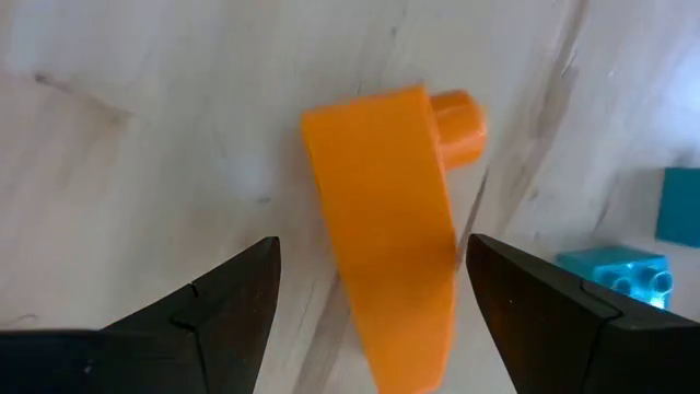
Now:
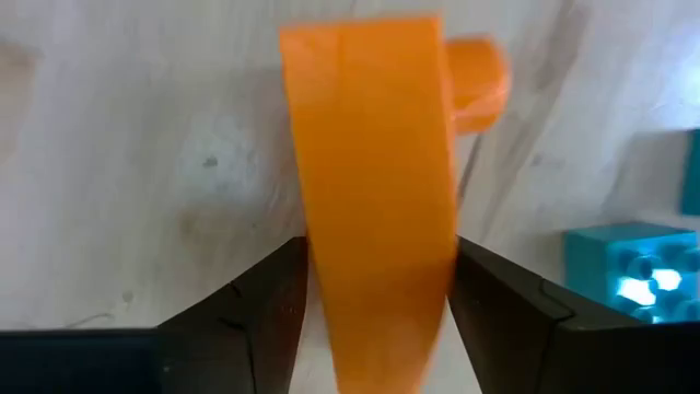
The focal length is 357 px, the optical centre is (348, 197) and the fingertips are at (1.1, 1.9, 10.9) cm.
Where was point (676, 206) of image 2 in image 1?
[653, 232]
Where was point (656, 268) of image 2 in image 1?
[635, 288]
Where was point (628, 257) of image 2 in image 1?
[611, 278]
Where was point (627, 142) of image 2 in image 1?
[611, 178]
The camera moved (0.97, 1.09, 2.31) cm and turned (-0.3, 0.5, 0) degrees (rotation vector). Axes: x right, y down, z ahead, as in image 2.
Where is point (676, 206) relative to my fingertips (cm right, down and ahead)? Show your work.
In image 1: (653, 232)
Lens distortion: small
Without the rotation = (653, 232) rotated by (0.3, -0.5, 0) degrees = (648, 230)
Parallax in x = 648 - 676 = -28 px
Pixels from centre = 648 - 348 = 300 px
Depth = (focal length * move right - pixels from centre * move ahead) / parallax = (357 * 0.97 - 300 * 2.31) / (-28) = (346.29 - 693) / (-28) = -346.71 / (-28) = 12.4 cm
Right of the camera: about 11.6 cm
Down from the camera: about 0.3 cm
Offset = (right, down, depth) - fingertips = (11.6, 0.3, 12.4) - (1.1, 1.9, 10.9) = (10.5, -1.6, 1.5) cm
Is that point where the fingertips would close? no
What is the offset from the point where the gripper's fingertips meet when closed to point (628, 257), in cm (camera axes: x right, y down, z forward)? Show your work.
In image 1: (611, 278)
Lens distortion: small
Without the rotation = (611, 278) rotated by (0.3, -0.5, 0) degrees = (606, 276)
Parallax in x = 606 - 628 = -22 px
Pixels from centre = 606 - 348 = 258 px
Depth = (focal length * move right - pixels from centre * move ahead) / parallax = (357 * 0.97 - 258 * 2.31) / (-22) = (346.29 - 595.98) / (-22) = -249.69 / (-22) = 11.3 cm
Right of the camera: about 9.0 cm
Down from the camera: about 2.0 cm
Offset = (right, down, depth) - fingertips = (9.0, 2.0, 11.3) - (1.1, 1.9, 10.9) = (7.9, 0.1, 0.4) cm
Is that point where the fingertips would close? no
